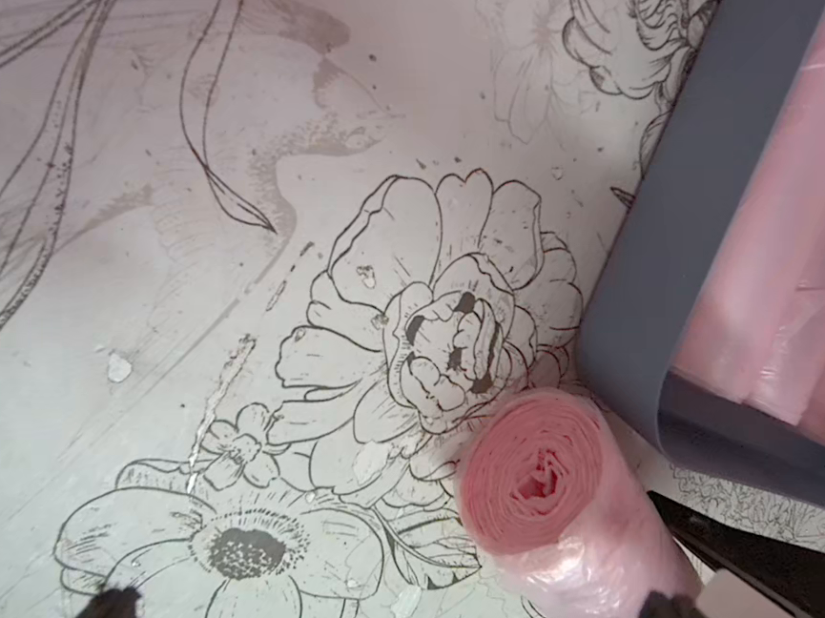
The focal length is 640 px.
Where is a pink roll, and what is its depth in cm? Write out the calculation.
Location: (558, 511)
Edge pixels: (507, 585), (641, 488)
Apparent size = √((641 - 507)² + (585 - 488)²) = 165 px
True size ≈ 4.8 cm
Distance from the camera = focal length × true size / apparent size = 640 × 4.8 / 165 = 18.6 cm
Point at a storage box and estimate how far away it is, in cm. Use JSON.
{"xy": [698, 150], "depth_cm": 20.6}
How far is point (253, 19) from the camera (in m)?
0.15
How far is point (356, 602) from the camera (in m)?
0.20
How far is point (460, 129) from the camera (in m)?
0.18
